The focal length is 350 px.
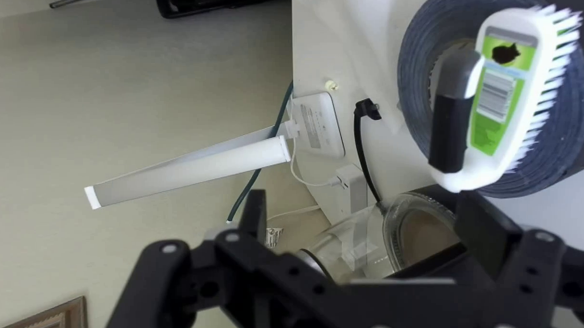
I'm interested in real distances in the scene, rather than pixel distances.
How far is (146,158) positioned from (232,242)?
85.8cm

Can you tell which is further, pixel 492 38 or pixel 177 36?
pixel 177 36

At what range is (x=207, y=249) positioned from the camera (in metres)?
0.115

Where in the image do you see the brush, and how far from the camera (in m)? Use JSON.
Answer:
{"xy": [502, 94], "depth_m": 0.192}

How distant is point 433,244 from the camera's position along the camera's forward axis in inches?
14.52

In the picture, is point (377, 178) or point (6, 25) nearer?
point (377, 178)

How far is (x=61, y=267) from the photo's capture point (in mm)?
682

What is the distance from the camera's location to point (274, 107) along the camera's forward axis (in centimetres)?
103.4

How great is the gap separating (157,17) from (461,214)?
1.599 metres

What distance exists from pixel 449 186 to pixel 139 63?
49.06 inches

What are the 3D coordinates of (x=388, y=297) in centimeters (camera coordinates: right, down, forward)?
(2.4, 3.4, 8.9)

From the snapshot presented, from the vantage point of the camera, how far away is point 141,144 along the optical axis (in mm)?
930

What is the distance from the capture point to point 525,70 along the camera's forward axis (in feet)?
0.577

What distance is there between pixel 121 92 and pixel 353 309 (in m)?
1.195

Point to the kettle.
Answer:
(366, 243)

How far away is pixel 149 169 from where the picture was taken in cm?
50.0

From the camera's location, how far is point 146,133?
3.151 ft

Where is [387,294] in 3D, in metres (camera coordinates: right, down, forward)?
(0.025, 0.034, 0.091)

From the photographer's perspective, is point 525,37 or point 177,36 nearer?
point 525,37
